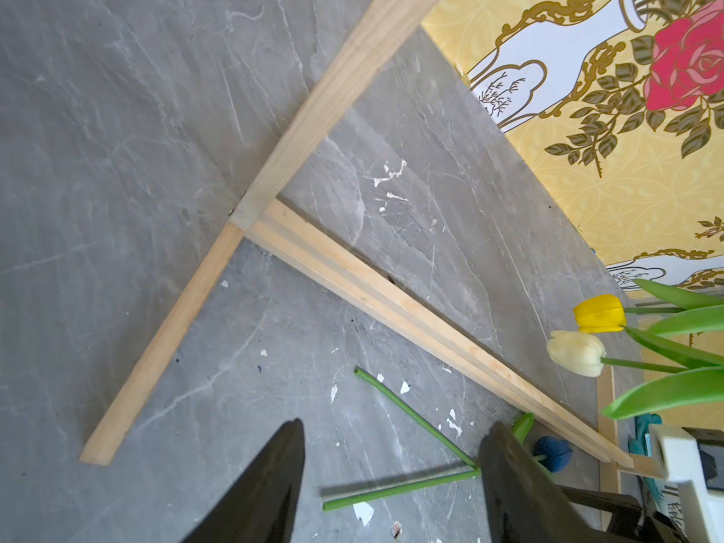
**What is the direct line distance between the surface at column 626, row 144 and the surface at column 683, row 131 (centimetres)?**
7.0 centimetres

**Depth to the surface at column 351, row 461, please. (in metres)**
0.237 metres

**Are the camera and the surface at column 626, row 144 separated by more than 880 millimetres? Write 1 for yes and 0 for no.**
0

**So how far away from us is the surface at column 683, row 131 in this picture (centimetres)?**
43.6 centimetres

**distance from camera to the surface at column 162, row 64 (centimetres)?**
21.8 centimetres

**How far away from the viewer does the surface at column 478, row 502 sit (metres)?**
0.299 metres

